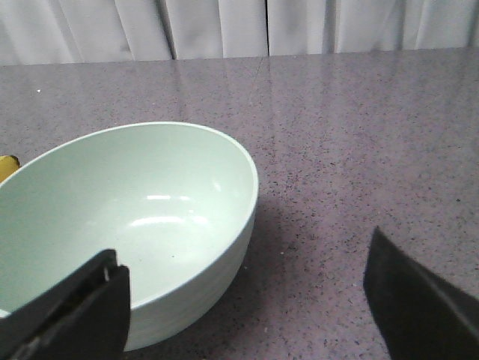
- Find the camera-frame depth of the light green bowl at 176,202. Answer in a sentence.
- The light green bowl at 176,202 has a depth from the camera of 0.352 metres.
